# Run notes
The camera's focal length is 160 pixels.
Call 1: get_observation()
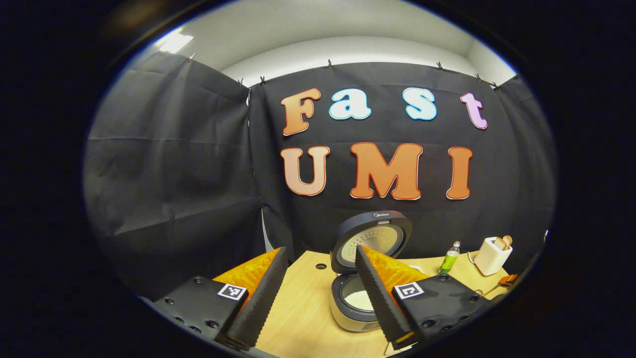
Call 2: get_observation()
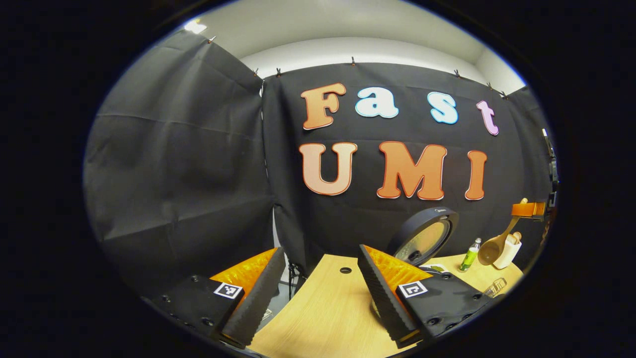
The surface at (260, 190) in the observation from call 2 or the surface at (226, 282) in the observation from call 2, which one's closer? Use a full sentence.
Out of the surface at (226, 282) in the observation from call 2 and the surface at (260, 190) in the observation from call 2, closest to the camera is the surface at (226, 282) in the observation from call 2.

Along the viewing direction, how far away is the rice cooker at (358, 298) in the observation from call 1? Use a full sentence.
The depth of the rice cooker at (358, 298) in the observation from call 1 is 379 millimeters.

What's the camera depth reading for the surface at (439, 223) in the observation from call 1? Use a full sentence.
As far as I can tell, the surface at (439, 223) in the observation from call 1 is 613 millimeters from the camera.

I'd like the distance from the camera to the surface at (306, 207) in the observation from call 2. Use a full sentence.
As far as I can tell, the surface at (306, 207) in the observation from call 2 is 1017 millimeters from the camera.

